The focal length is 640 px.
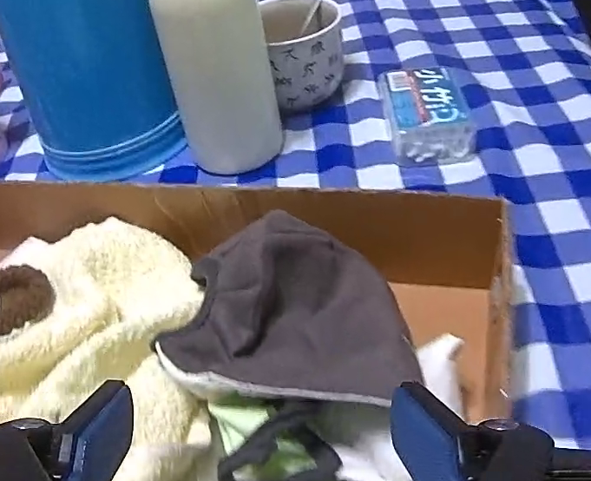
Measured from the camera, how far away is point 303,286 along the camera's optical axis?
0.963 feet

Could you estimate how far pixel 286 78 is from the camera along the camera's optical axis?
0.460 metres

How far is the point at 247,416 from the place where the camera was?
24.8cm

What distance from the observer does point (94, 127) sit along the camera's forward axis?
44.1cm

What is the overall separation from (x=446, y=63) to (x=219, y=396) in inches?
14.46

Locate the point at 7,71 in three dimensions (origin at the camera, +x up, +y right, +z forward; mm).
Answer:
(184, -311, 638)

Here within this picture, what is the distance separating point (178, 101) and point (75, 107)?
0.075 meters

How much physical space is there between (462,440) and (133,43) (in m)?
0.385

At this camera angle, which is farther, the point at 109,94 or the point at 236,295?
the point at 109,94

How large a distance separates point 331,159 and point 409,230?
0.451ft

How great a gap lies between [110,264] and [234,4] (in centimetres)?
17.1

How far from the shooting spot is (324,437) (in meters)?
0.240

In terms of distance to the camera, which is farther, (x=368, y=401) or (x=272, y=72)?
(x=272, y=72)

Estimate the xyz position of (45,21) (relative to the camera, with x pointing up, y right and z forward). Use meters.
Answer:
(0.144, -0.163, 0.386)

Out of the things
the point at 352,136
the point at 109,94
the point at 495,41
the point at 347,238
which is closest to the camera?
the point at 347,238

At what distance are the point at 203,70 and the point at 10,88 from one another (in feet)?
1.044

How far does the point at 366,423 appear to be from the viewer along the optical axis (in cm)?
23.7

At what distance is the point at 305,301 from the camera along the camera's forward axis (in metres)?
0.291

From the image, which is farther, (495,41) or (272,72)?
(495,41)

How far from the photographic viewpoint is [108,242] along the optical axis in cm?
34.1

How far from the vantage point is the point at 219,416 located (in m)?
0.256

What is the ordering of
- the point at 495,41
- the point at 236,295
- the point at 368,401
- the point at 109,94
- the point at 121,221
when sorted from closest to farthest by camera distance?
the point at 368,401 < the point at 236,295 < the point at 121,221 < the point at 109,94 < the point at 495,41

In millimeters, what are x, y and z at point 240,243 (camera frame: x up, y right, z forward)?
(-1, -26, 303)
